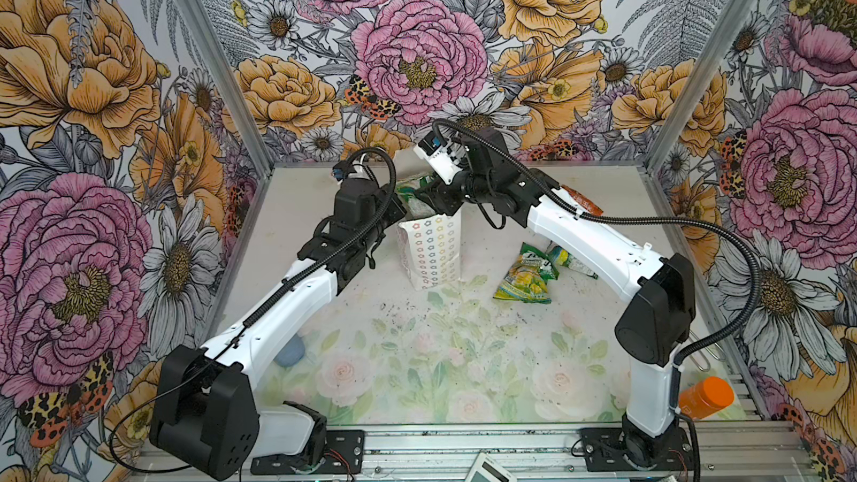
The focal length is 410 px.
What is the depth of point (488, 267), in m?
1.018
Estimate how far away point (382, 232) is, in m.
0.717
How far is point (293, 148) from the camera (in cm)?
123.5
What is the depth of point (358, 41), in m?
0.974
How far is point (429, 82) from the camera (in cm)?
106.4
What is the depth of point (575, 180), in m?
1.210
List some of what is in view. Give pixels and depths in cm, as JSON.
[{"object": "yellow green snack packet", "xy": [530, 278], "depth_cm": 92.7}]
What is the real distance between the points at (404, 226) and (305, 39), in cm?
54.2
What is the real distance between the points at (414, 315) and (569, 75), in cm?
71.6
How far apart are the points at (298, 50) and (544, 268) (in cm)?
79.4
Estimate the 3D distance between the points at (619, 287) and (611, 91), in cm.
73.4
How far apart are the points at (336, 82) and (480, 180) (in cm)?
57.7
